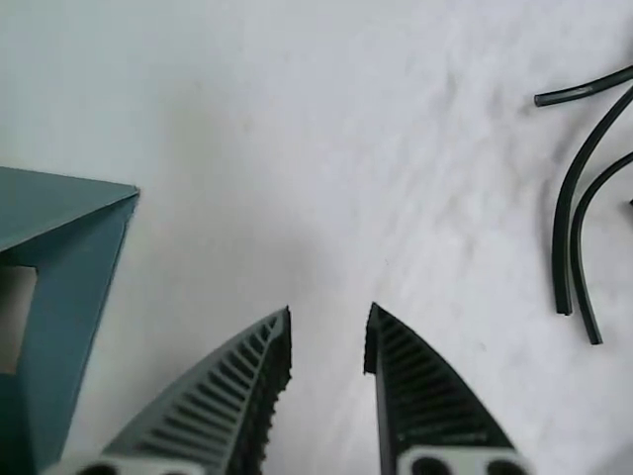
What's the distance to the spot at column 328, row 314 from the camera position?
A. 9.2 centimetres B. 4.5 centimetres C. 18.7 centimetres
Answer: C.
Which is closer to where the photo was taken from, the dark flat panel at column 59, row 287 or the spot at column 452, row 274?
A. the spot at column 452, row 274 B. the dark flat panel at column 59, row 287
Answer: A.
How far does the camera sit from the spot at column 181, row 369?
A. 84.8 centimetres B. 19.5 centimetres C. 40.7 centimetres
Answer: B.
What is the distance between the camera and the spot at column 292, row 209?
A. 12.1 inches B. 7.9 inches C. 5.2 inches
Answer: B.
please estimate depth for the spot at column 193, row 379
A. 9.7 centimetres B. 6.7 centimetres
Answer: A.
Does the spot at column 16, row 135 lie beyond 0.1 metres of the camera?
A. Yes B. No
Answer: A.
